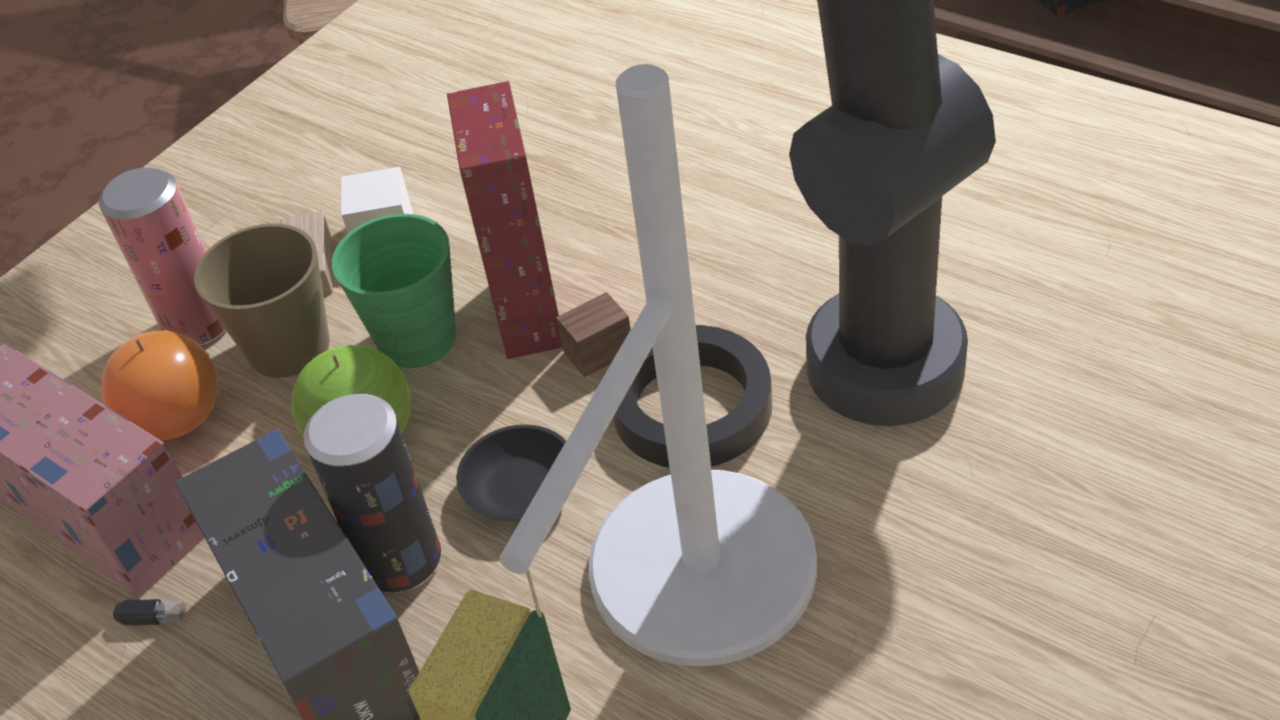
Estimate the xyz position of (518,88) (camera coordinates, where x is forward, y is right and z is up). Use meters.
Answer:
(1.240, -0.105, 0.234)

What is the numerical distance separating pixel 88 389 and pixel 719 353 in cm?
46.0

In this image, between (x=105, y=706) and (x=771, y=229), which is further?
(x=771, y=229)

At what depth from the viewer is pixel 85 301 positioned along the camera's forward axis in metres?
1.11

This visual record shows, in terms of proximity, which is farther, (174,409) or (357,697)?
(174,409)

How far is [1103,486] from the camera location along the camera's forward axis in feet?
2.92

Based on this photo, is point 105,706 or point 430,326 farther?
point 430,326

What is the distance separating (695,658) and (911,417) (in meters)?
0.22

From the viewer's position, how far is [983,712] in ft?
2.61

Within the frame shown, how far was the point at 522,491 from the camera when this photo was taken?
0.93 metres

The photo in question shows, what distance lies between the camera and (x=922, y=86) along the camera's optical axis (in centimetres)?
78.3

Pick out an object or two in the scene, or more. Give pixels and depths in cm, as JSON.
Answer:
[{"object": "block", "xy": [593, 333], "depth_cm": 97.8}, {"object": "box", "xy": [302, 585], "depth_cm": 78.2}]

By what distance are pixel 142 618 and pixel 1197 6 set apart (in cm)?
177.7

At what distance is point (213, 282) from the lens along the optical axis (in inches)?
39.73

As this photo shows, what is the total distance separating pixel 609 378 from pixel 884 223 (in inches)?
8.97

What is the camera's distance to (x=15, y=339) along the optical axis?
108.8 centimetres

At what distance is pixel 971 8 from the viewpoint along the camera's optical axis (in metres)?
2.40

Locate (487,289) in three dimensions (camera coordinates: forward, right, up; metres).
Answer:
(1.071, -0.114, 0.053)
